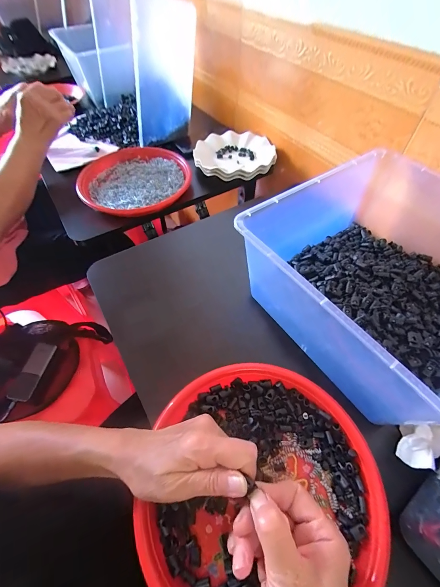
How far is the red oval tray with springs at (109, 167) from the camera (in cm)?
59.4
